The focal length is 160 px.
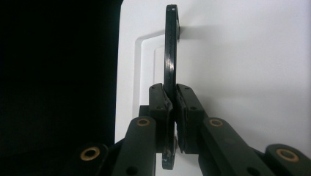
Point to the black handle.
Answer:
[169, 62]

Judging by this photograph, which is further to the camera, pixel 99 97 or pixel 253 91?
pixel 99 97

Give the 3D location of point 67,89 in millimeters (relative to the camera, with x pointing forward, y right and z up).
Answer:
(914, -503, -12)

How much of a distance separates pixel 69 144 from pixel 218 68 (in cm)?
96.9

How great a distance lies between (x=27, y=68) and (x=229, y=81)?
941 mm

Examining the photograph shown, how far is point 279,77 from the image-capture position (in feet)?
0.607

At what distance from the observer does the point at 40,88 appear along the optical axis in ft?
2.752

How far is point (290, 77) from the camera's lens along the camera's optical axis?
0.179m

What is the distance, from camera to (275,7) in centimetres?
18.9

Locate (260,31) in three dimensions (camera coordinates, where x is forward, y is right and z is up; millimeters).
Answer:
(199, 131, 71)

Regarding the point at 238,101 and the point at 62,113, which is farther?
the point at 62,113

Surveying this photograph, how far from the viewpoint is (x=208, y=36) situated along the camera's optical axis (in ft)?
0.780

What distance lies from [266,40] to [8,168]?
3.581 ft

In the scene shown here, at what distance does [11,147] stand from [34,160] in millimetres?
121

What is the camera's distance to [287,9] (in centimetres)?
18.2

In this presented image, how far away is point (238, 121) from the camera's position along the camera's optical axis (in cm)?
21.1

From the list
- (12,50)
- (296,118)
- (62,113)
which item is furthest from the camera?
(62,113)

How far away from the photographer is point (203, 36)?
242 millimetres
